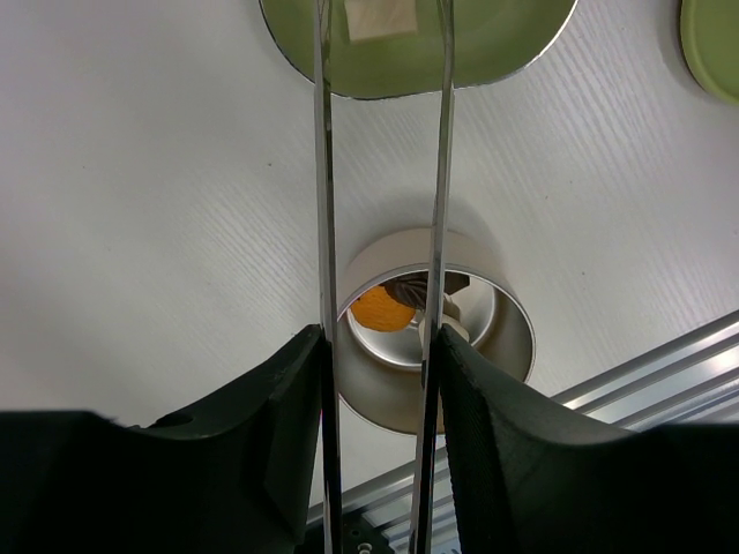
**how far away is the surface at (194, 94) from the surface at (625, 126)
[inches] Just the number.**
9.6

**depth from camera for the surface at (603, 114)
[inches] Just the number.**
9.9

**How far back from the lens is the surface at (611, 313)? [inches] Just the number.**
12.2

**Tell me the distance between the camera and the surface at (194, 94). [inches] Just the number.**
9.8

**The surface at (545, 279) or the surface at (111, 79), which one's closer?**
surface at (111, 79)

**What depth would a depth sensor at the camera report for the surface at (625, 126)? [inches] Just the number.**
10.0

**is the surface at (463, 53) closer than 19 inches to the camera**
Yes

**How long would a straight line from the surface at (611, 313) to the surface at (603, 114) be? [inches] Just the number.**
5.3

